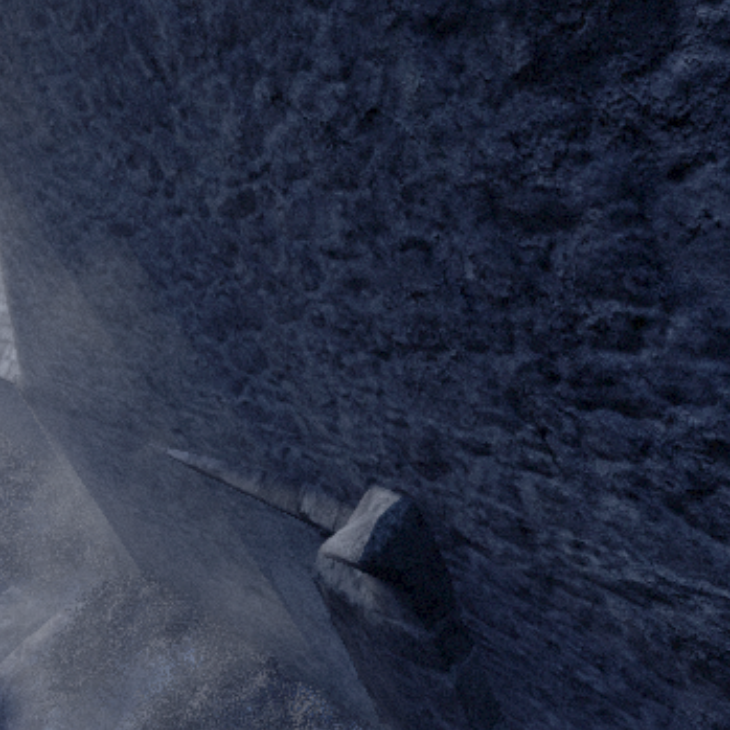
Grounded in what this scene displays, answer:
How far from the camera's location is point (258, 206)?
132 inches

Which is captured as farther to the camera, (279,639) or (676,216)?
(279,639)

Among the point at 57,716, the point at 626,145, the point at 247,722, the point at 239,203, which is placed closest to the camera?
the point at 626,145

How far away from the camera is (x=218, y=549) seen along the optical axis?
23.6ft

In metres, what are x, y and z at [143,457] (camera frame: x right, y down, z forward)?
(-2.38, 0.92, 7.39)

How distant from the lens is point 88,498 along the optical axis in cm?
1029

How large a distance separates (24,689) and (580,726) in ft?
26.4

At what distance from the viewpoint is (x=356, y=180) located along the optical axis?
2623 mm

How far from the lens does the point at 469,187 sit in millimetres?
2188

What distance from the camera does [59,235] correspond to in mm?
5773

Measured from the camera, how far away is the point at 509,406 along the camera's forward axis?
2693 mm

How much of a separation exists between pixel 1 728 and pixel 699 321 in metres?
9.66

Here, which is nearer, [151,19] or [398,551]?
[151,19]

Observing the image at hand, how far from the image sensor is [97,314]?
613cm

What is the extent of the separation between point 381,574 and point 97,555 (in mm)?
8308

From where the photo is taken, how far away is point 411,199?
2442 mm

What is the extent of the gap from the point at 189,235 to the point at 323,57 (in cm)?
211

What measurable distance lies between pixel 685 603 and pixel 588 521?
392 mm

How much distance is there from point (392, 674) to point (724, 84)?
4133mm

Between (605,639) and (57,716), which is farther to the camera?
(57,716)

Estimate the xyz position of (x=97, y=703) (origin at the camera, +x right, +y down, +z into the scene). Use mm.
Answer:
(-3049, 3730, 8340)

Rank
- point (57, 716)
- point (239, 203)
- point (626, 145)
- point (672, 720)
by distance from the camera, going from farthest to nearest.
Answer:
point (57, 716) > point (239, 203) > point (672, 720) > point (626, 145)

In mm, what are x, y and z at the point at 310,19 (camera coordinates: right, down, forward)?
(-203, -1283, 2298)
